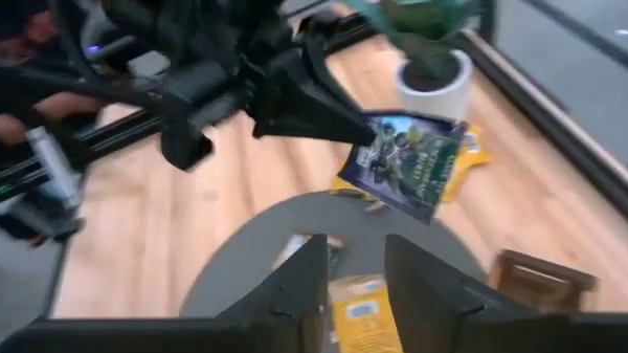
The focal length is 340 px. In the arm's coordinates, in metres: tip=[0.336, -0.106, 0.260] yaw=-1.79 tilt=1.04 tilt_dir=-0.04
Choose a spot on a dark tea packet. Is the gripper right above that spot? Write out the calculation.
Dark tea packet: pixel (398, 169)
Where the gripper would land: below the image
Offset right in the image ≈ 0.014 m
Offset up in the image ≈ 0.095 m
Image right, in the arm's axes = (cos(yaw), sin(yaw)) = (cos(-1.79), sin(-1.79)) = (-0.217, -0.976)
Image up, in the arm's axes = (-sin(yaw), cos(yaw)) = (0.976, -0.217)
Move = offset right * image right + offset up * image up = 0.014 * (-0.217, -0.976) + 0.095 * (0.976, -0.217) = (0.090, -0.034) m
Target = tip + move = (0.336, -0.106) + (0.090, -0.034) = (0.426, -0.140) m
Distance to move = sqrt(0.090^2 + (-0.034)^2) = 0.096 m
Lined up (within 0.02 m)? 0.096 >= 0.02, so no
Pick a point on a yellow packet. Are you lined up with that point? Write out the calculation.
Yellow packet: pixel (472, 156)
Where the gripper would land: below the image
Offset right in the image ≈ 0.101 m
Offset up in the image ≈ 0.240 m
Image right, in the arm's axes = (cos(yaw), sin(yaw)) = (cos(-1.79), sin(-1.79)) = (-0.217, -0.976)
Image up, in the arm's axes = (-sin(yaw), cos(yaw)) = (0.976, -0.217)
Move = offset right * image right + offset up * image up = 0.101 * (-0.217, -0.976) + 0.240 * (0.976, -0.217) = (0.212, -0.151) m
Target = tip + move = (0.336, -0.106) + (0.212, -0.151) = (0.548, -0.257) m
Distance to move = sqrt(0.212^2 + (-0.151)^2) = 0.260 m
Lined up (within 0.02 m)? 0.260 >= 0.02, so no
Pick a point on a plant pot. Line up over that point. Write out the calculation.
Plant pot: pixel (442, 103)
Where the gripper would land: below the image
Offset right in the image ≈ 0.076 m
Offset up in the image ≈ 0.293 m
Image right, in the arm's axes = (cos(yaw), sin(yaw)) = (cos(-1.79), sin(-1.79)) = (-0.217, -0.976)
Image up, in the arm's axes = (-sin(yaw), cos(yaw)) = (0.976, -0.217)
Move = offset right * image right + offset up * image up = 0.076 * (-0.217, -0.976) + 0.293 * (0.976, -0.217) = (0.269, -0.138) m
Target = tip + move = (0.336, -0.106) + (0.269, -0.138) = (0.605, -0.244) m
Distance to move = sqrt(0.269^2 + (-0.138)^2) = 0.302 m
Already lined up (within 0.02 m)? 0.302 >= 0.02, so no
